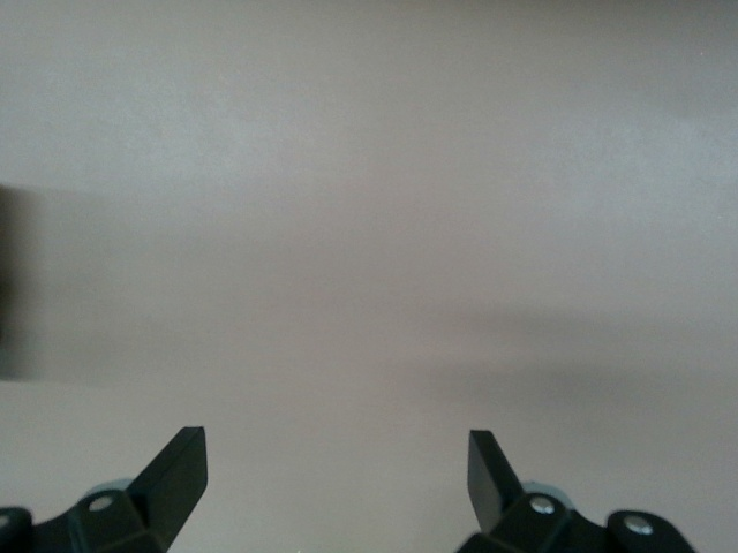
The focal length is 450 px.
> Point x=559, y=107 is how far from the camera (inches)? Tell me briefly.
Relative to the camera, point x=559, y=107 sits at a depth of 20.7 inches.
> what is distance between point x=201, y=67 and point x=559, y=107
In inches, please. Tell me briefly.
The actual distance between point x=201, y=67 and point x=559, y=107 is close to 16.8 inches.
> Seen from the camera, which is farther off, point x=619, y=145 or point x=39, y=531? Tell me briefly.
Between point x=619, y=145 and point x=39, y=531, the more distant from the lens is point x=619, y=145.
